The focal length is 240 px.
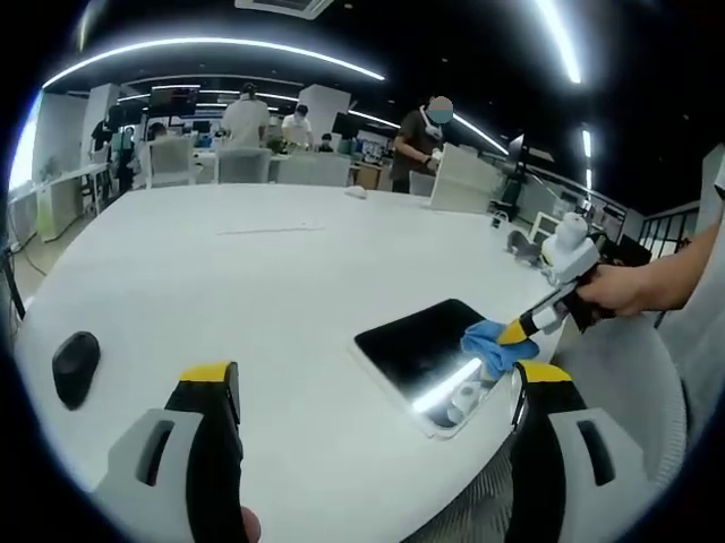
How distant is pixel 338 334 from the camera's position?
301mm

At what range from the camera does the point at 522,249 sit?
785 mm

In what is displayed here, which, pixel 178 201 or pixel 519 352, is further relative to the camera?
pixel 178 201

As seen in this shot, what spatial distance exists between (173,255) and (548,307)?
2.088 feet

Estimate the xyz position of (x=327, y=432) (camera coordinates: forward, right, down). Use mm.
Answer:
(177, -40, 147)

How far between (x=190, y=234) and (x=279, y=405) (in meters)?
0.483

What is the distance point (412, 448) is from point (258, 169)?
195.5cm

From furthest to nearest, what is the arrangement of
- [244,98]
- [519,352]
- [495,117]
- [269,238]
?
[495,117] → [244,98] → [269,238] → [519,352]

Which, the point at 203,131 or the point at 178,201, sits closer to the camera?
the point at 178,201

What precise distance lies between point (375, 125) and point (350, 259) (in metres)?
6.112

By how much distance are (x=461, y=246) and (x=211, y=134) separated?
5402 mm

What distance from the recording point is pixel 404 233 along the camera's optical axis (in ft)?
2.588

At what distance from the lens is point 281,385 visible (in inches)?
8.29

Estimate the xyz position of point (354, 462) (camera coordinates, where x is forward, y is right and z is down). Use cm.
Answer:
(15.5, -1.5, 16.4)

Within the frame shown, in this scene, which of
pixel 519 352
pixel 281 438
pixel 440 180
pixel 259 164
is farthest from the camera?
pixel 259 164

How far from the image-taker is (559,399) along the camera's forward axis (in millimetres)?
62

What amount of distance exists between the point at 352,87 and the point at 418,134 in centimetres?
402.1

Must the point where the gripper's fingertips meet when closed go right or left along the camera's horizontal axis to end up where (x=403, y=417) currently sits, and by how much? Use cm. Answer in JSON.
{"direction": "right", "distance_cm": 3.4}

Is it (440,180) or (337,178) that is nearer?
(440,180)

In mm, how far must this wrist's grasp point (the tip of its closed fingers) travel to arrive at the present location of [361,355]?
158

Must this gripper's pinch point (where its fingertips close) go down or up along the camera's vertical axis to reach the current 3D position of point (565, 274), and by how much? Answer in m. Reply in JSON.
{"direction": "up", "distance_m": 0.044}

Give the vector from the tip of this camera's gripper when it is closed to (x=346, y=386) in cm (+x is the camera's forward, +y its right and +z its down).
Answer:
(10.6, -2.5, 7.3)

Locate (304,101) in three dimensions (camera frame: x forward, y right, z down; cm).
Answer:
(399.3, -142.5, -351.5)

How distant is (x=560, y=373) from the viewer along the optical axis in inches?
3.07

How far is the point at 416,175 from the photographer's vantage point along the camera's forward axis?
5.547 ft

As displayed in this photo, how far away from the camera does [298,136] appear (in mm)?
3434

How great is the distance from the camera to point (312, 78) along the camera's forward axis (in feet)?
12.703
